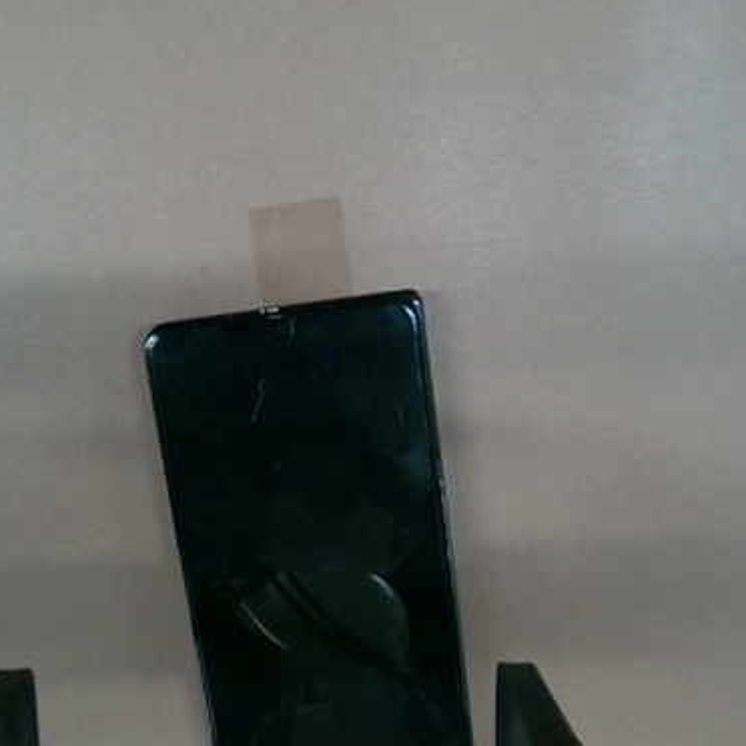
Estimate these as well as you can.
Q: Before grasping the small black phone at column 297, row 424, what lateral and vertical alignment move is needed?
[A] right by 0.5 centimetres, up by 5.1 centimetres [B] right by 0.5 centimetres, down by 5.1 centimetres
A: A
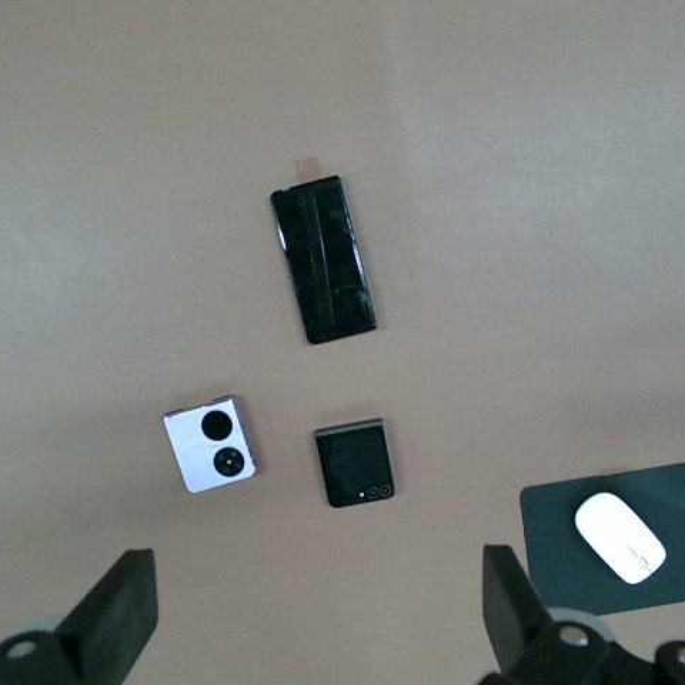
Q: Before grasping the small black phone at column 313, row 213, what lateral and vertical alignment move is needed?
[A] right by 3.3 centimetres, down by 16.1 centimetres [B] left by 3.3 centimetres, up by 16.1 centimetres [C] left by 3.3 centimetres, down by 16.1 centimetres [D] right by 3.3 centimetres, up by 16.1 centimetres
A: B
